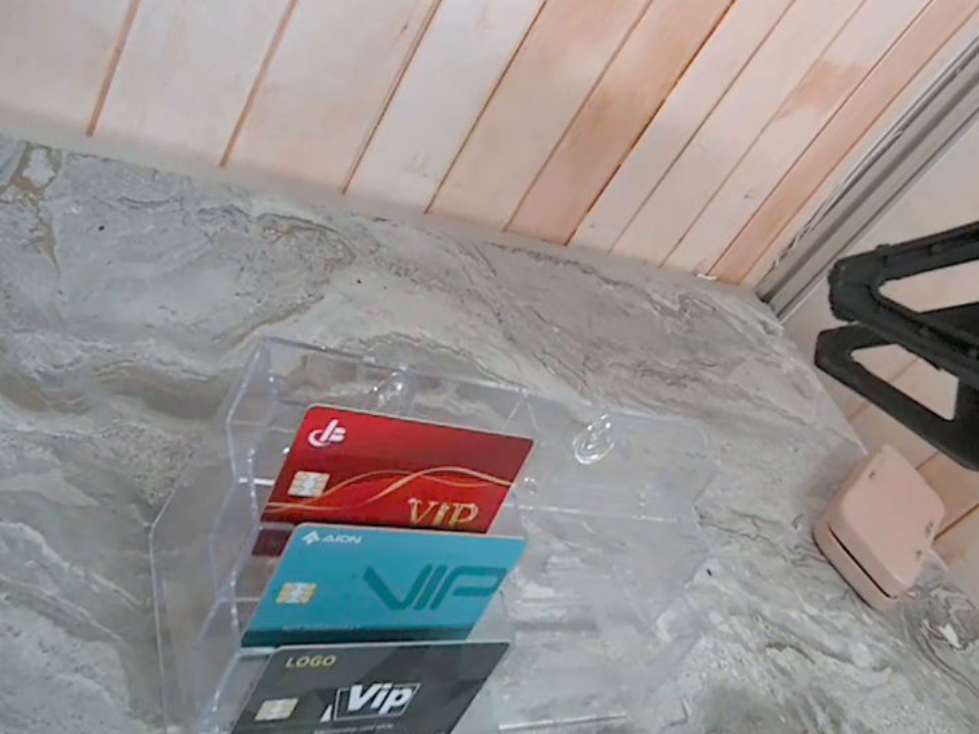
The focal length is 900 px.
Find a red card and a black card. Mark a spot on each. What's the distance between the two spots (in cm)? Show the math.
Red card: pixel (394, 469), depth ≈ 28.6 cm
Black card: pixel (354, 702), depth ≈ 28.4 cm
Offset in the image plane ≈ 6.9 cm
Depth offset = 28.6 - 28.4 = 0.2 cm
Distance = sqrt(offset in the image plane^2 + depth offset^2) = sqrt(6.9^2 + 0.2^2) = 6.9 cm
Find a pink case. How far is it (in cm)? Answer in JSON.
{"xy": [880, 523], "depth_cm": 60.2}
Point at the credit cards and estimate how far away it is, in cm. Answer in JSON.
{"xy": [381, 583], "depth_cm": 28.6}
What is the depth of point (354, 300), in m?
0.457
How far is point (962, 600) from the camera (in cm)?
67.8
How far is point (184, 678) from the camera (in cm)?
28.7
